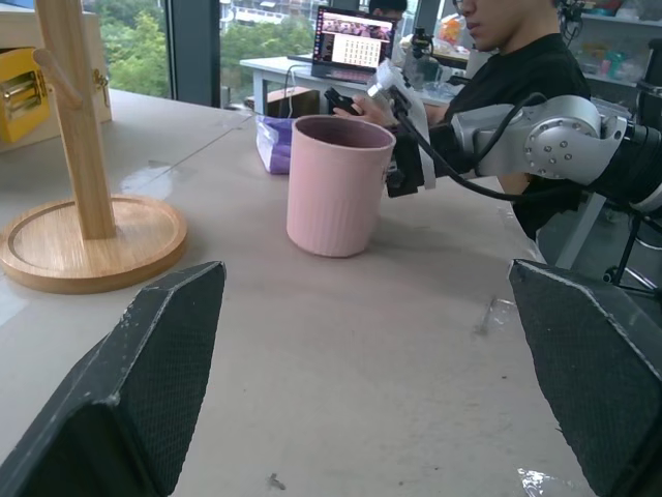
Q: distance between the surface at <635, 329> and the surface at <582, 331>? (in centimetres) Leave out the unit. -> 1.0
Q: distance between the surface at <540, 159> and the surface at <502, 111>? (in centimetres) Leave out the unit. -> 5.6
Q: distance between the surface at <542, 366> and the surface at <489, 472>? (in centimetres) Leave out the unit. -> 14.6
